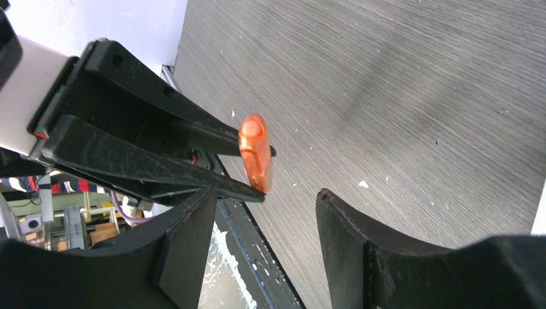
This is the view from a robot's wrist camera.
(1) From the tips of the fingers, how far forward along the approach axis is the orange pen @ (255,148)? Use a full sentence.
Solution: The forward offset of the orange pen @ (255,148) from the gripper's fingertips along the approach axis is 1.0 cm.
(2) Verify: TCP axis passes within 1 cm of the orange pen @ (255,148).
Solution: no
